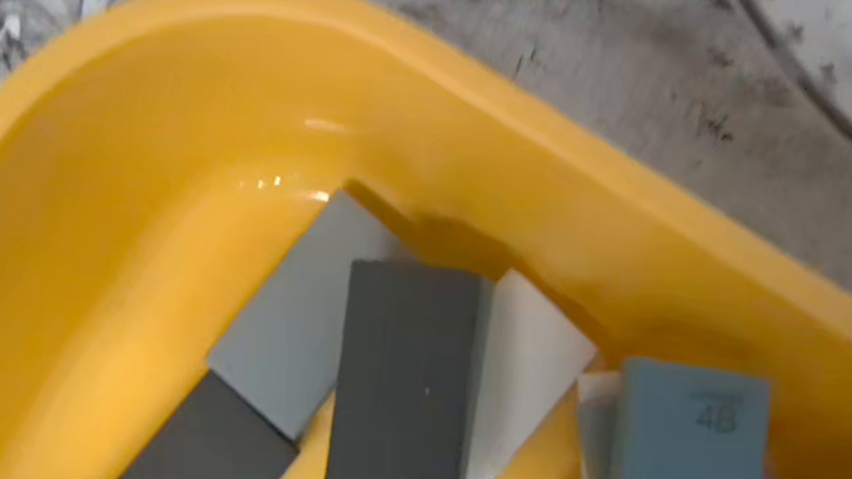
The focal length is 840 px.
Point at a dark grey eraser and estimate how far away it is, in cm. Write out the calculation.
Position in the image: (277, 354)
Endpoints: (248, 402), (383, 225)
Apparent span = √((383 - 248)² + (402 - 225)²) = 223 px
True span ≈ 4.5 cm
Depth = focal length · true span / apparent span = 840 · 4.5 / 223 = 17.0 cm
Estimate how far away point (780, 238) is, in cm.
19.9
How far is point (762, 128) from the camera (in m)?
0.203
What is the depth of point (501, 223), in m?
0.169
